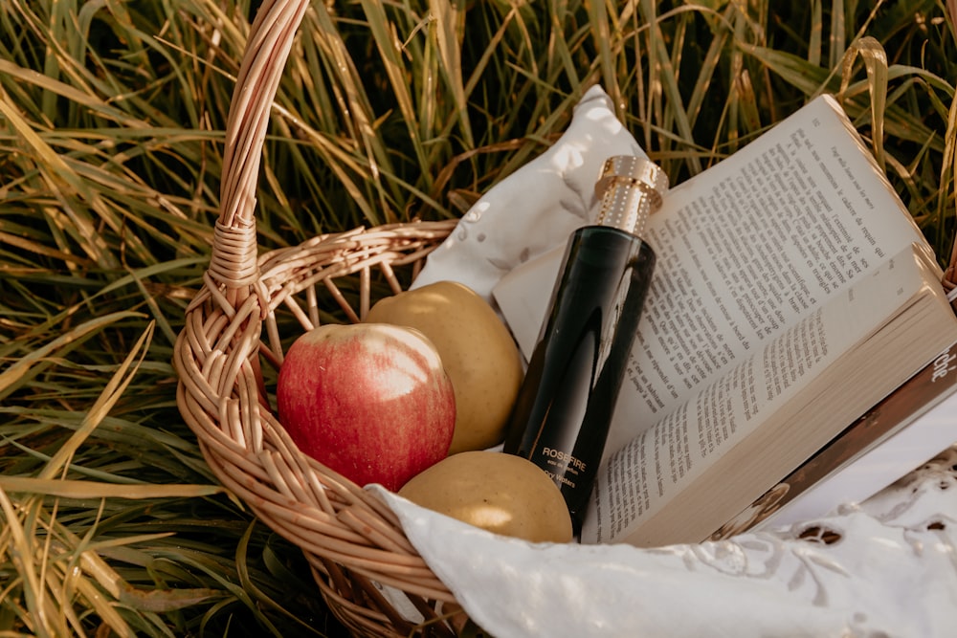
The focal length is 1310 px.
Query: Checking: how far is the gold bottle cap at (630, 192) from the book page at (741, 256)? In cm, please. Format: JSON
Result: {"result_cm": 5}
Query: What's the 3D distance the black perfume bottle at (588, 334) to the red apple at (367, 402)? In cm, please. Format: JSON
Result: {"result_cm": 10}
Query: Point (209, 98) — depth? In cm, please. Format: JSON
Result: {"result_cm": 64}
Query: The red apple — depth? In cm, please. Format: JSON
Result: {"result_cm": 48}
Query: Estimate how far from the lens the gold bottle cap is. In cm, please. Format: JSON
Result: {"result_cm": 54}
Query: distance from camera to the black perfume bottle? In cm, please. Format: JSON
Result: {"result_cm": 52}
